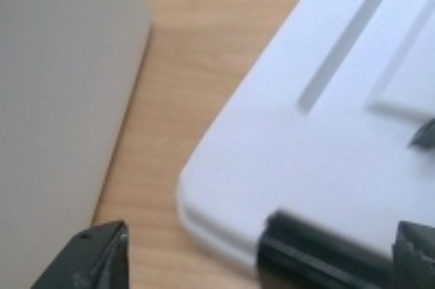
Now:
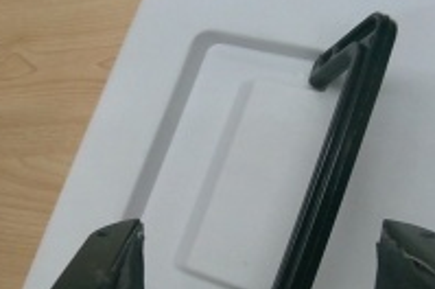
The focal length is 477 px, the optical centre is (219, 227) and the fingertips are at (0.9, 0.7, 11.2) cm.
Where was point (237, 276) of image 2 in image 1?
[429, 104]
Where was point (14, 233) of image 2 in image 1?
[196, 108]
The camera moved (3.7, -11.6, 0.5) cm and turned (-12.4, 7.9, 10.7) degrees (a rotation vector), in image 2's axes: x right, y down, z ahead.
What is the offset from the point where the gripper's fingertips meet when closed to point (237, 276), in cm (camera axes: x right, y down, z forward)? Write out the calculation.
In image 1: (429, 104)
Lens distortion: small
Without the rotation = (429, 104) rotated by (12.4, -7.9, -10.7) degrees = (333, -39)
Disparity in y = -39 - 276 = -315 px
Pixels from centre = -39 - 227 = -266 px
Depth = (focal length * move down - pixels from centre * move ahead) / disparity = (477 * (-11.6) - (-266) * 0.5) / (-315) = (-5533.2 - (-133)) / (-315) = -5400.2 / (-315) = 17.1 cm
Right of the camera = (x - centre x) * depth / focal length = (237 - 219) * 17.1 / 477 = 0.6 cm
Down from the camera = (y - centre y) * depth / focal length = (276 - 227) * 17.1 / 477 = 1.8 cm
Offset = (right, down, depth) - fingertips = (0.6, 1.8, 17.1) - (0.9, 0.7, 11.2) = (-0.3, 1.1, 5.9) cm
Between the fingers? no
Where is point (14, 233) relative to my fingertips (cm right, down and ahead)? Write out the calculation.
In image 1: (196, 108)
Lens distortion: small
Without the rotation = (196, 108) rotated by (12.4, -7.9, -10.7) degrees = (90, 1)
Disparity in y = 1 - 233 = -232 px
Pixels from centre = 1 - 227 = -226 px
Depth = (focal length * move down - pixels from centre * move ahead) / disparity = (477 * (-11.6) - (-226) * 0.5) / (-232) = (-5533.2 - (-113)) / (-232) = -5420.2 / (-232) = 23.4 cm
Right of the camera = (x - centre x) * depth / focal length = (14 - 219) * 23.4 / 477 = -10.1 cm
Down from the camera = (y - centre y) * depth / focal length = (233 - 227) * 23.4 / 477 = 0.3 cm
Offset = (right, down, depth) - fingertips = (-10.1, 0.3, 23.4) - (0.9, 0.7, 11.2) = (-11.0, -0.4, 12.2) cm
Between the fingers? no
